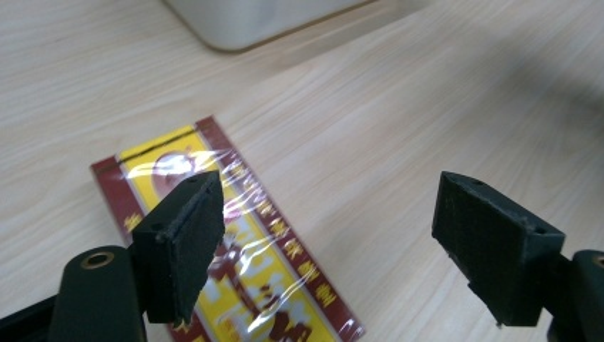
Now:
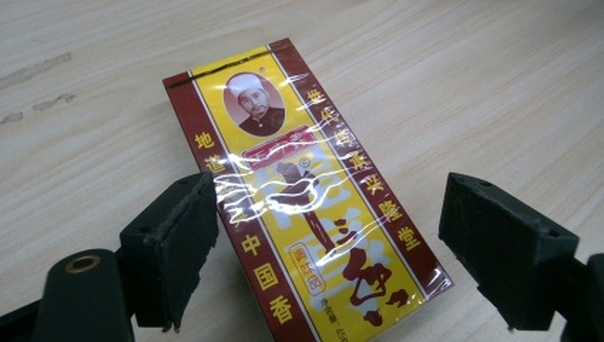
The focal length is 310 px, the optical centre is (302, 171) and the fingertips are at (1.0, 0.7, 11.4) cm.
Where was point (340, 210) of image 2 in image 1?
[264, 276]
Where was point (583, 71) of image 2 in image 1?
[465, 123]
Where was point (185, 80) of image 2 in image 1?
[113, 165]
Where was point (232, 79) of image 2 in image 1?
[160, 159]
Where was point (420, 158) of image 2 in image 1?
[339, 213]
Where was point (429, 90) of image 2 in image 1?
[343, 149]
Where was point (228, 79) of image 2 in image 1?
[156, 159]
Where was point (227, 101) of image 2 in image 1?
[155, 182]
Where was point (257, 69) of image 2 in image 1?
[184, 147]
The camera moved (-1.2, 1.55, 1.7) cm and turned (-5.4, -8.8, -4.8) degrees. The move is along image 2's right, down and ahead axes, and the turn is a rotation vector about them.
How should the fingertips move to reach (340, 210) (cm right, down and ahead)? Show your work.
Match in image 1: (264, 276)
Lens distortion: small
With the camera's turn undone = (264, 276) rotated by (5.4, 8.8, 4.8) degrees = (305, 242)
Parallax in x = 305 - 340 = -35 px
Pixels from centre = 305 - 302 = 3 px
Depth = (focal length * move right - pixels from centre * move ahead) / parallax = (310 * (-1.2) - 3 * 1.7) / (-35) = (-372 - 5.1) / (-35) = -377.1 / (-35) = 10.8 cm
Right of the camera = (x - centre x) * depth / focal length = (340 - 302) * 10.8 / 310 = 1.3 cm
Down from the camera = (y - centre y) * depth / focal length = (210 - 171) * 10.8 / 310 = 1.4 cm
Offset = (right, down, depth) - fingertips = (1.3, 1.4, 10.8) - (1.0, 0.7, 11.4) = (0.3, 0.7, -0.6) cm
Would closing now pinch that exact spot? yes
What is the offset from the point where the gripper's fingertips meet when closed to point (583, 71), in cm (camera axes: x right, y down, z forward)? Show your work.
Match in image 1: (465, 123)
Lens distortion: small
With the camera's turn undone = (465, 123) rotated by (5.4, 8.8, 4.8) degrees = (541, 104)
Parallax in x = 541 - 583 = -42 px
Pixels from centre = 541 - 302 = 239 px
Depth = (focal length * move right - pixels from centre * move ahead) / parallax = (310 * (-1.2) - 239 * 1.7) / (-42) = (-372 - 406.3) / (-42) = -778.3 / (-42) = 18.5 cm
Right of the camera = (x - centre x) * depth / focal length = (583 - 302) * 18.5 / 310 = 16.8 cm
Down from the camera = (y - centre y) * depth / focal length = (71 - 171) * 18.5 / 310 = -6.0 cm
Offset = (right, down, depth) - fingertips = (16.8, -6.0, 18.5) - (1.0, 0.7, 11.4) = (15.8, -6.7, 7.1) cm
Would closing now pinch that exact spot? no
